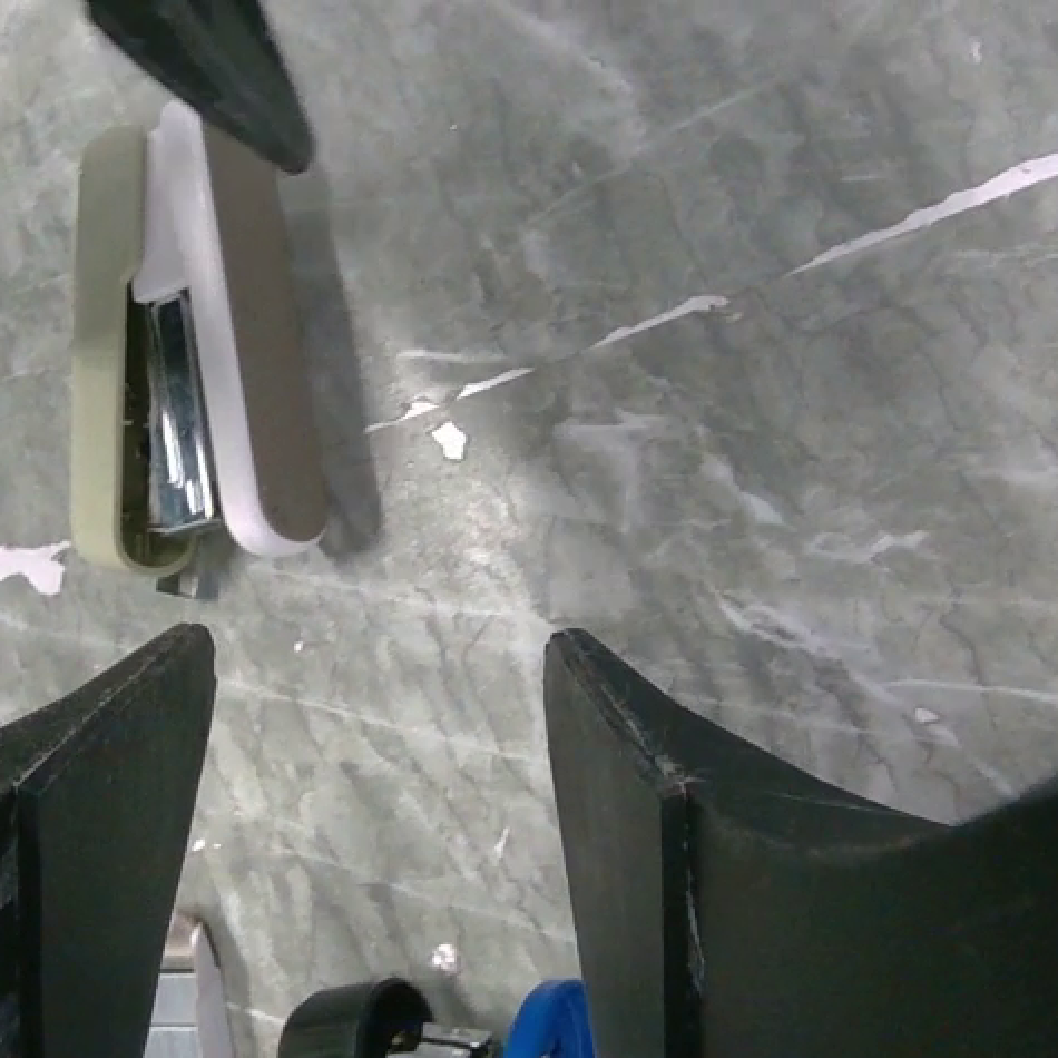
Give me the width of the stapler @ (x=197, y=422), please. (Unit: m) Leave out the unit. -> 0.052
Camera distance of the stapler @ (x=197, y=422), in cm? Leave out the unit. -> 20.9
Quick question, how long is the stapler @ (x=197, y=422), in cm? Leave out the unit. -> 9.2
